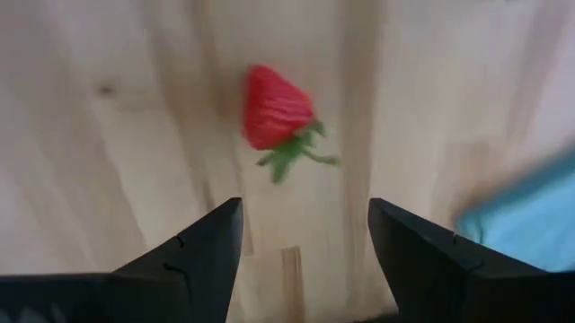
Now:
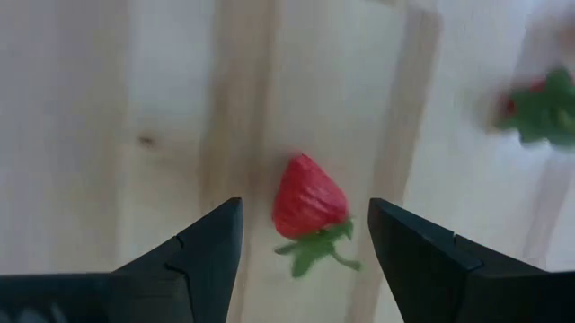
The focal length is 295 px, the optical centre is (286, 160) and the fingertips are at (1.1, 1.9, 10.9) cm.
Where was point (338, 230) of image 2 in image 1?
[308, 131]
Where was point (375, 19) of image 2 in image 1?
out of view
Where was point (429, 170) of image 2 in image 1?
[400, 59]
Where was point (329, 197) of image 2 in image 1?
[292, 106]
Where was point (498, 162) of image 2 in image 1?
[479, 31]
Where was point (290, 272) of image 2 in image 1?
[272, 179]
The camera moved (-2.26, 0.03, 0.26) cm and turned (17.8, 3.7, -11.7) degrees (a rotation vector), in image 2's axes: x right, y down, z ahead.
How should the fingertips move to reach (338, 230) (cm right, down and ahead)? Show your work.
In image 1: (308, 131)
Lens distortion: small
Corrected for the turn = (308, 131) rotated by (-17.8, -3.7, 11.7) degrees = (285, 226)
Parallax in x = 285 - 338 = -53 px
Pixels from centre = 285 - 286 = -1 px
Depth = (focal length * move right - pixels from centre * move ahead) / parallax = (295 * (-2.26) - (-1) * 0.26) / (-53) = (-666.7 - (-0.26)) / (-53) = -666.44 / (-53) = 12.6 cm
Right of the camera = (x - centre x) * depth / focal length = (338 - 286) * 12.6 / 295 = 2.2 cm
Down from the camera = (y - centre y) * depth / focal length = (230 - 160) * 12.6 / 295 = 3.0 cm
From the fingertips = (right, down, depth) - fingertips = (2.2, 3.0, 12.6) - (1.1, 1.9, 10.9) = (1.1, 1.1, 1.7) cm
Between the fingers? maybe
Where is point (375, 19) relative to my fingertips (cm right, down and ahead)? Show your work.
In image 1: out of view, so can't triangulate
Depth: about 12.5 cm
Right of the camera = (x - centre x) * depth / focal length = (375 - 286) * 12.5 / 295 = 3.8 cm
Down from the camera = (y - centre y) * depth / focal length = (19 - 160) * 12.5 / 295 = -6.0 cm
From the fingertips = (right, down, depth) - fingertips = (3.8, -6.0, 12.5) - (1.1, 1.9, 10.9) = (2.7, -7.9, 1.6) cm
Between the fingers? no
